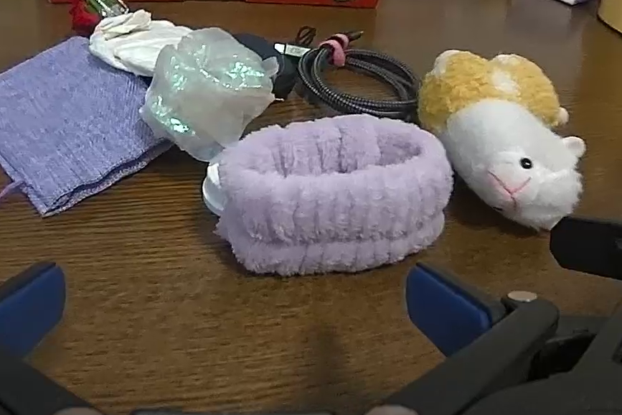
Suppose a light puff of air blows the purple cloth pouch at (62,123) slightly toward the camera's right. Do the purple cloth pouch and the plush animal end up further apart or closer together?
closer together
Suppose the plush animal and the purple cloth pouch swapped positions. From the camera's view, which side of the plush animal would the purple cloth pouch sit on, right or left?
right
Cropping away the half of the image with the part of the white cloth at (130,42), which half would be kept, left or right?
right
